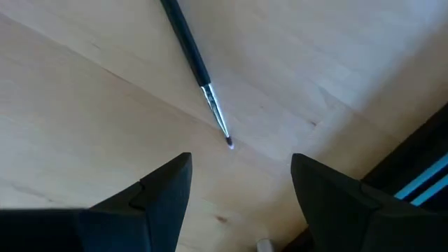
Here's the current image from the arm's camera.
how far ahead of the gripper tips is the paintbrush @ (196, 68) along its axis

0.011 m

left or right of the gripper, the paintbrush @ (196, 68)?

left

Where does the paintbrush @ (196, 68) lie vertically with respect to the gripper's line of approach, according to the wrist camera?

0.043 m up

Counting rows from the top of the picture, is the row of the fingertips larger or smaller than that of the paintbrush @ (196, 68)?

larger

